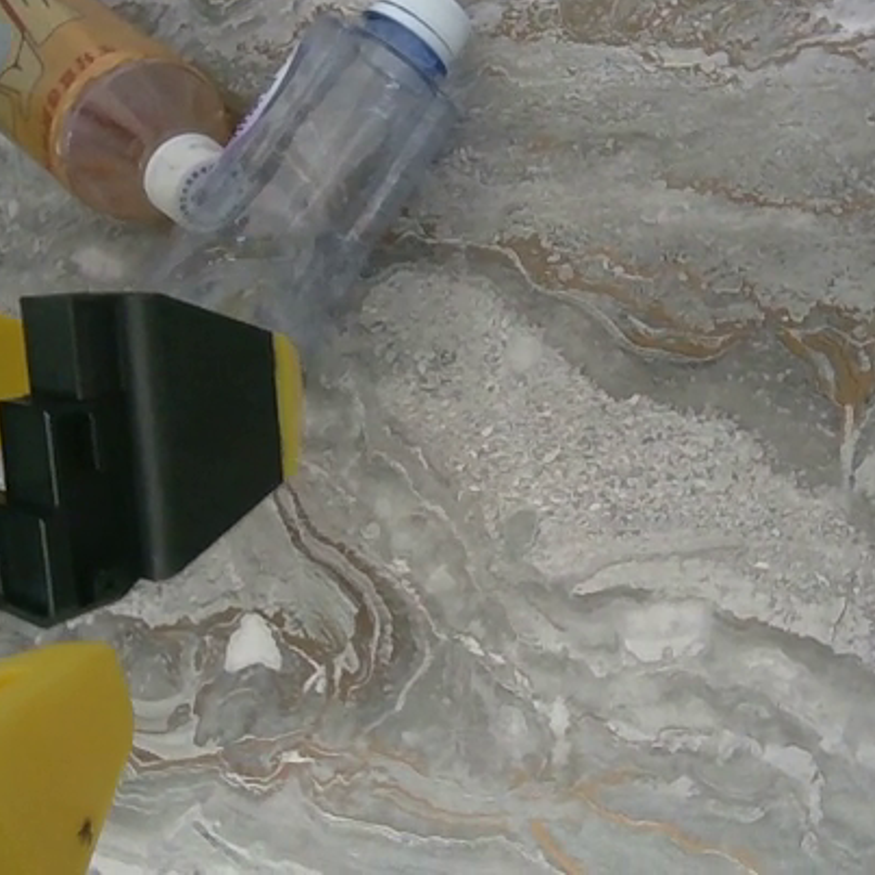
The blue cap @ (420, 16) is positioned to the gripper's left.
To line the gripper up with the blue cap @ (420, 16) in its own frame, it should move 3.7 cm left and 5.4 cm up.
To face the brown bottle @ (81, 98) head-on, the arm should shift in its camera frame up.
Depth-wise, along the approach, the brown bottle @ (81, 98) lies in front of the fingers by 22.7 cm.
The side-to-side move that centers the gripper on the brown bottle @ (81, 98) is 15.4 cm left.
